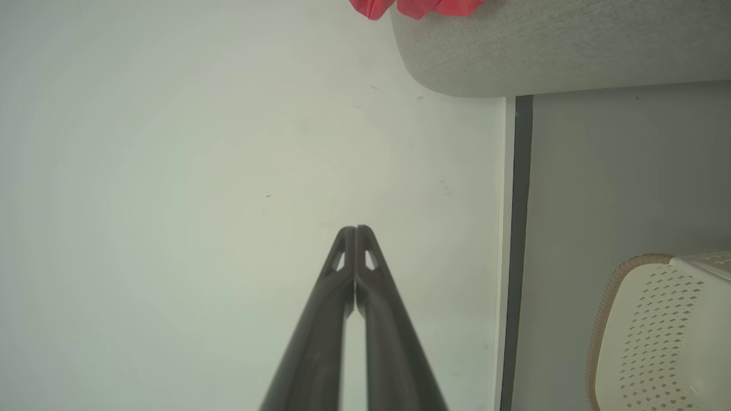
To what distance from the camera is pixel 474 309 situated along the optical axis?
0.769m

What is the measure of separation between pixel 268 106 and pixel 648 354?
76.3 cm

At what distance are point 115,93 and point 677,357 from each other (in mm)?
1023

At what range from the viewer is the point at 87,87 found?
48.4 cm

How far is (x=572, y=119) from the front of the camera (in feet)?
1.650

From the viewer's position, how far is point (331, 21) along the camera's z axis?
51.9 centimetres

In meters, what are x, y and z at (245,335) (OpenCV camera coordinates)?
(-0.296, 0.262, 0.680)

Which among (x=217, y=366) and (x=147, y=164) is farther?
(x=217, y=366)

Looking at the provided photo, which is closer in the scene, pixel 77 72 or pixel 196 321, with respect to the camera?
pixel 77 72

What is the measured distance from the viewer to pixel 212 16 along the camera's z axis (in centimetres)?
48.2

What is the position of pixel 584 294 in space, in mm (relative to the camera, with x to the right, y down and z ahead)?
(425, 131, 541)

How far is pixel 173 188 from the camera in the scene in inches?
22.01

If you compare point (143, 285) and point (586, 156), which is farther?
point (143, 285)

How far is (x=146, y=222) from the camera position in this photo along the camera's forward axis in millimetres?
570

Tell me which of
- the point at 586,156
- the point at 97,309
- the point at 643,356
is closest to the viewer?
the point at 643,356

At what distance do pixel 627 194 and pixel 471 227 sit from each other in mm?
308

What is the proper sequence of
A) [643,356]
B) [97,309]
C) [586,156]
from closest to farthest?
[643,356]
[586,156]
[97,309]

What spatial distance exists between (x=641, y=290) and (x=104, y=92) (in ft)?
3.003

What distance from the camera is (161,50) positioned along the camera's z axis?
19.12 inches

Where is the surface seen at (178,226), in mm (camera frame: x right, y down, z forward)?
(-395, -3, 582)

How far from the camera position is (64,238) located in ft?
1.810

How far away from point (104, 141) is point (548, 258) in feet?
3.081

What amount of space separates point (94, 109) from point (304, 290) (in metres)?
0.537
